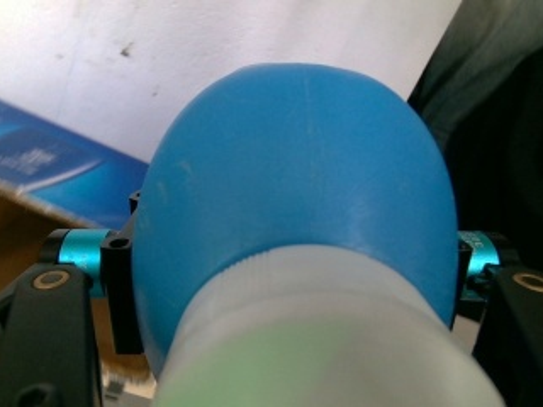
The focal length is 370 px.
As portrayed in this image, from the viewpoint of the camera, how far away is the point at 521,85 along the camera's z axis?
42.4 centimetres

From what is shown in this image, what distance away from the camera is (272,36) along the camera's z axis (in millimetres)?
329

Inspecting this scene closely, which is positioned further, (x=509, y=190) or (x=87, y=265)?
(x=509, y=190)

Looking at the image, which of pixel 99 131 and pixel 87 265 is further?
pixel 99 131

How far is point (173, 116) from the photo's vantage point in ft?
1.105

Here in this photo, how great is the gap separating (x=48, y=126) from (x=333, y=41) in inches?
10.43

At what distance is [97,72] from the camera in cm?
31.4

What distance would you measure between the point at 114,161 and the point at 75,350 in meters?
0.271

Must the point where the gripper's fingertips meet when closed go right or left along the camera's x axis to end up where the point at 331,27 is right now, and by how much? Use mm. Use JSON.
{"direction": "right", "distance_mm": 54}

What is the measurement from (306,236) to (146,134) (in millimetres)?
298

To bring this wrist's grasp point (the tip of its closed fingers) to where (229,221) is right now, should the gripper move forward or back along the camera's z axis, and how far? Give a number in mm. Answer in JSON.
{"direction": "back", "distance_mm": 36}

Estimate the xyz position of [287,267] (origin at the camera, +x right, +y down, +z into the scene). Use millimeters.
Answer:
(3, 12, 69)

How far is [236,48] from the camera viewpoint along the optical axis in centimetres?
32.7

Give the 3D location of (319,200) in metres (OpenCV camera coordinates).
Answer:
(0.010, -0.001, 0.079)

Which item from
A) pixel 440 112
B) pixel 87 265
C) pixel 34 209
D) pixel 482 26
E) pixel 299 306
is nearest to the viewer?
pixel 299 306

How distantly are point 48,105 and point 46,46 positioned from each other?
51mm

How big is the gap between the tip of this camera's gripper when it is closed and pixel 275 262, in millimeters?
43

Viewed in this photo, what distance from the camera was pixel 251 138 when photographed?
8.2 centimetres

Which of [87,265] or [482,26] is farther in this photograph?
[482,26]

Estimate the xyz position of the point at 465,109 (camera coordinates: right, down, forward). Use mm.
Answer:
(232, -113, 465)

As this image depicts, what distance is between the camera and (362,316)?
0.058 m

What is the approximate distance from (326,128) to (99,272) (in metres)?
0.067

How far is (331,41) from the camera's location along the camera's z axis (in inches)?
13.31

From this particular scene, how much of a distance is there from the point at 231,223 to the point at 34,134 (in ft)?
0.876

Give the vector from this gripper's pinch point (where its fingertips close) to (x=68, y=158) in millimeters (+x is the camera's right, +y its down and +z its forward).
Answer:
(-150, -41, 147)

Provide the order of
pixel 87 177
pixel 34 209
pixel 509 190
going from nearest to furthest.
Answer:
pixel 87 177
pixel 34 209
pixel 509 190

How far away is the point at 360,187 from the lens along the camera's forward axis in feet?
0.266
